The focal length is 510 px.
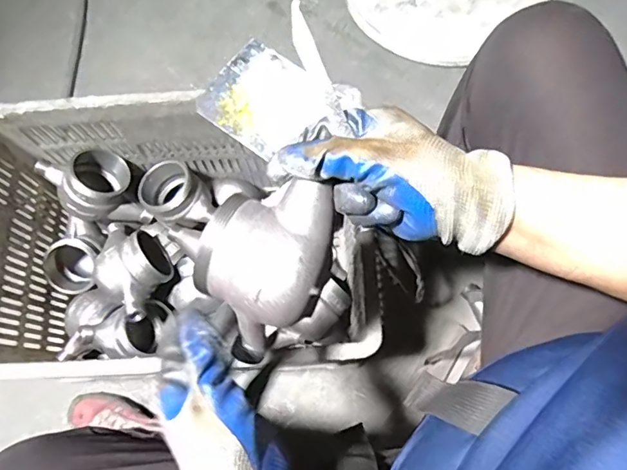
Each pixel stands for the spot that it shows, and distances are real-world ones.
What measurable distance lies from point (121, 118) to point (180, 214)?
15.3 cm

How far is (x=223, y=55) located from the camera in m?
0.894

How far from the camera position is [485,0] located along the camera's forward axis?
36.21 inches

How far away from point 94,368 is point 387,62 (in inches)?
27.79

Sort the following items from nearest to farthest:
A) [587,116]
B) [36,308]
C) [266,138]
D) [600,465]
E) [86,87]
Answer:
[600,465] < [587,116] < [266,138] < [36,308] < [86,87]

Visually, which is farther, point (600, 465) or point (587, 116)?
point (587, 116)

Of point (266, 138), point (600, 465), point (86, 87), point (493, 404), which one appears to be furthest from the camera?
point (86, 87)

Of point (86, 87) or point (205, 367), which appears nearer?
point (205, 367)

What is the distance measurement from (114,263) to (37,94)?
44.4 centimetres

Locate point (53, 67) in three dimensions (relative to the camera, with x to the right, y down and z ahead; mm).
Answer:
(-469, -303, 915)

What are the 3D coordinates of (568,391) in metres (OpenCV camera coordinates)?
(0.117, 0.072, 0.234)

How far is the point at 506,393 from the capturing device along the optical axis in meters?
0.301

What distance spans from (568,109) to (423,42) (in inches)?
22.02

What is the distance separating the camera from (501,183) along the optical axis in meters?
0.301

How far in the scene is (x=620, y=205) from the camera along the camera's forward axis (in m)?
0.304

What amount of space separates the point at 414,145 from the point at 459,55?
674 mm

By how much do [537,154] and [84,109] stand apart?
49.8cm

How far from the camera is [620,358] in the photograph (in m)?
0.223

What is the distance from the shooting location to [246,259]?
34.0 centimetres

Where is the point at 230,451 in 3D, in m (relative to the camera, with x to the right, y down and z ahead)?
(-0.047, 0.123, 0.288)

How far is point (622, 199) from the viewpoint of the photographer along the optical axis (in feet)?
1.001

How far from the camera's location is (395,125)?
326 mm

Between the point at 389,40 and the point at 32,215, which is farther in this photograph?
the point at 389,40
